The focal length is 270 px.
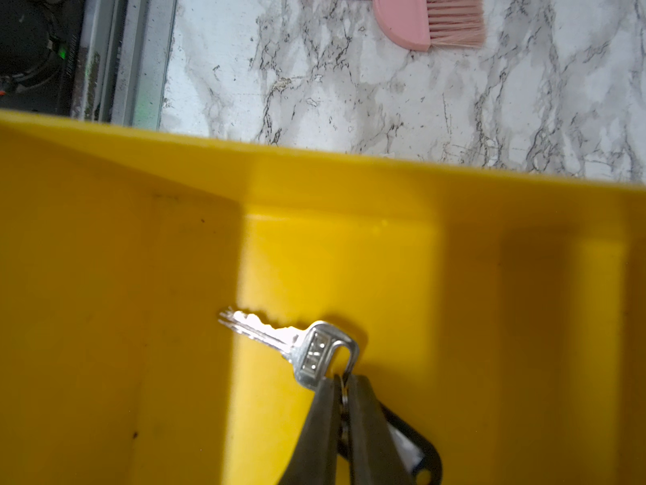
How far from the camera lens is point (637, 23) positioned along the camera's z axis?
0.971 feet

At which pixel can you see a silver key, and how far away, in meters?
(295, 343), 0.101 meters

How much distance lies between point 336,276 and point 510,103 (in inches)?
11.84

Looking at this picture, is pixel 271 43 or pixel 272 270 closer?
pixel 272 270

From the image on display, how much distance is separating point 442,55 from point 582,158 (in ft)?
0.617

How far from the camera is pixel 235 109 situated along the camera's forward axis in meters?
0.250

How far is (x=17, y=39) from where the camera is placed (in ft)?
0.694

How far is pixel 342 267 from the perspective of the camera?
10.5cm

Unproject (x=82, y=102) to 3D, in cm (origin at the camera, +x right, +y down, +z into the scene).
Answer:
(-20.0, -10.9, 23.6)

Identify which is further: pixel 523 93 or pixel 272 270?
pixel 523 93

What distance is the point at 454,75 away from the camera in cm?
27.1

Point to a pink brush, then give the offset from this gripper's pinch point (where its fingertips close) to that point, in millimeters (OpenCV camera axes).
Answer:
(434, 24), offset (108, -257, 173)

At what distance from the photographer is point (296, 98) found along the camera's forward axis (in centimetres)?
25.5

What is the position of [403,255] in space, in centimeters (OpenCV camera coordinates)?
(3.2, 0.5, 10.6)

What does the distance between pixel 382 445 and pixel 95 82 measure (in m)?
0.321

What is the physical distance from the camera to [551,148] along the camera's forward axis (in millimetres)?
280

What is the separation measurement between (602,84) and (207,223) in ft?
1.430

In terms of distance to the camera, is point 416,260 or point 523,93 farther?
point 523,93

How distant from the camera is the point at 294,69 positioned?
0.256 m

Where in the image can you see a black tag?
(421, 454)
